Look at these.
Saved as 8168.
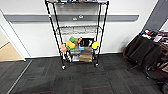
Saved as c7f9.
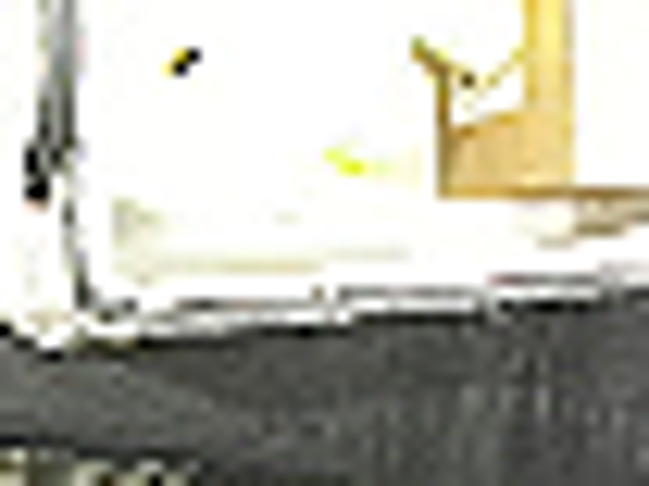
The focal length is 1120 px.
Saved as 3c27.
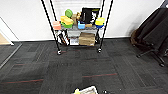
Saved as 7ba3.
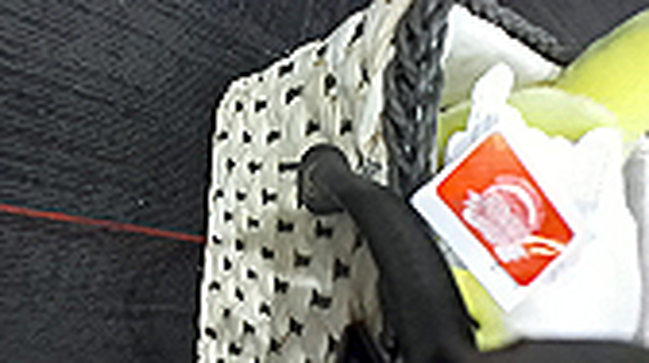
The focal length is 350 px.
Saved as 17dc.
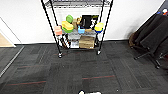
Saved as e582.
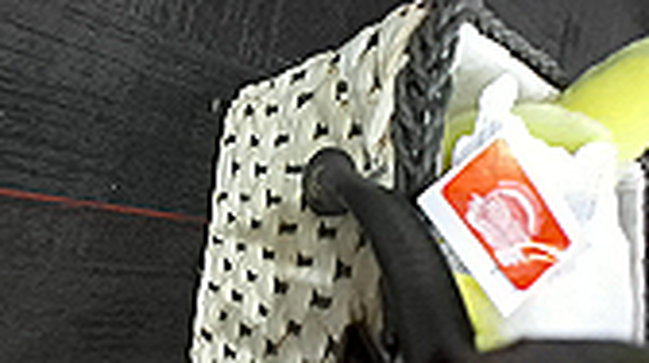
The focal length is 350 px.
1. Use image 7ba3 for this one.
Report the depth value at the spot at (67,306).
The camera is 246 mm from the spot at (67,306).
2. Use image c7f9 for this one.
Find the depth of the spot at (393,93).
It's 594 mm away.
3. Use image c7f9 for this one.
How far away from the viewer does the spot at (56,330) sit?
That's 564 mm.
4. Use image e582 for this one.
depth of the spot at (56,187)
323 mm, roughly.
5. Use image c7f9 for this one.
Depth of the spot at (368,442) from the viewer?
It's roughly 703 mm from the lens.
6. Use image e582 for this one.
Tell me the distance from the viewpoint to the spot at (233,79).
Approximately 411 mm.
